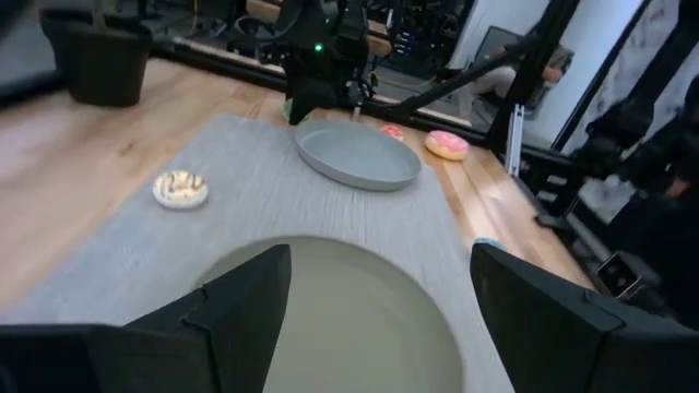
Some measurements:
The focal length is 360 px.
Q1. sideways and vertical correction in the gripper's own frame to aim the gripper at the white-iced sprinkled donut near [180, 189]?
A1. left by 7.0 in, down by 2.0 in

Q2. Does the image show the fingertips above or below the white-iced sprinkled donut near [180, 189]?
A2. below

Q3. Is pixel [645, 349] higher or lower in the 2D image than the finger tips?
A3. lower

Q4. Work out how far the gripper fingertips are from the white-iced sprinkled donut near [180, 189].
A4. 11.6 in

